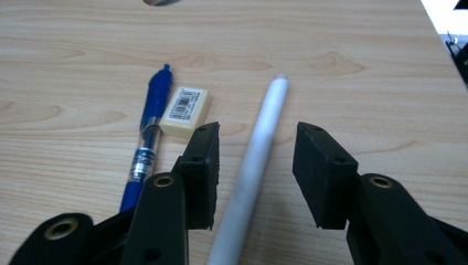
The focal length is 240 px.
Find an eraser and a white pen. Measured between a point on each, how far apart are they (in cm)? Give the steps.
Eraser: at (188, 112), depth ≈ 14.5 cm
White pen: at (256, 160), depth ≈ 12.8 cm
Gap across the image ≈ 4.8 cm
Depth gap = 14.5 - 12.8 = 1.7 cm
Distance = sqrt(gap across the image^2 + depth gap^2) = sqrt(4.8^2 + 1.7^2) = 5.1 cm
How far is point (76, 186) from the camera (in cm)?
13.7
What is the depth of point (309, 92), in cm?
16.5
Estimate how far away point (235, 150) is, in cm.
14.3
